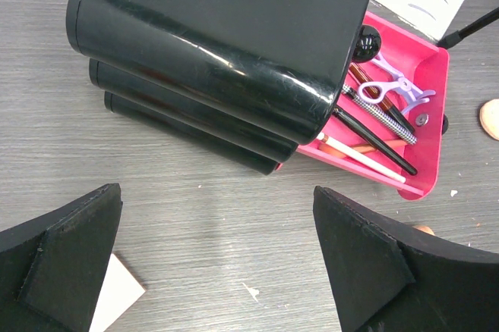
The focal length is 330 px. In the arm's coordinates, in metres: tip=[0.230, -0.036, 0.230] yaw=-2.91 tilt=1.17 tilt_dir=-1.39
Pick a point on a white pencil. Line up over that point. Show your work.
White pencil: at (357, 155)
Going straight down, the gripper lands at: (195, 227)
Gap right in the image ≈ 0.155 m
Gap up in the image ≈ 0.064 m
Image right, in the arm's axes = (cos(yaw), sin(yaw)) = (cos(-2.91), sin(-2.91)) = (-0.973, -0.230)
Image up, in the arm's axes = (-sin(yaw), cos(yaw)) = (0.230, -0.973)
Move = gap right * image right + gap up * image up = 0.155 * (-0.973, -0.230) + 0.064 * (0.230, -0.973) = (-0.136, -0.098) m
New position = tip + move = (0.230, -0.036) + (-0.136, -0.098) = (0.094, -0.134) m
Length of the move = sqrt((-0.136)^2 + (-0.098)^2) = 0.168 m
Lined up already (within 0.02 m)? 0.168 >= 0.02, so no
